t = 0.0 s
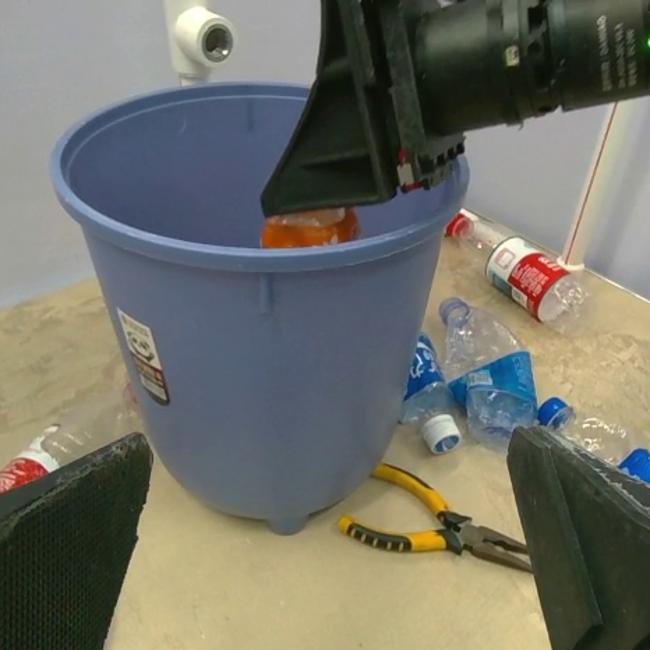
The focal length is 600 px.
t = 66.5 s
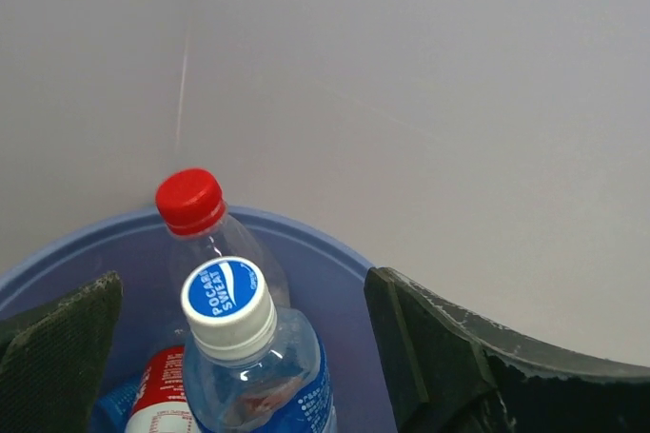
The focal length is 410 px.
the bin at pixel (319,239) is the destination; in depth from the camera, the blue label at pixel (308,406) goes farther
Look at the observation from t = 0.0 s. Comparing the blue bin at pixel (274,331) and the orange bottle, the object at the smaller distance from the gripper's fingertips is the blue bin.
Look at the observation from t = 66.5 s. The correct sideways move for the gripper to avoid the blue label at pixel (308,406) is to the left.
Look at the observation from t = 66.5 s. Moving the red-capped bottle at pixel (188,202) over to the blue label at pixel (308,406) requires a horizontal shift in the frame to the right.
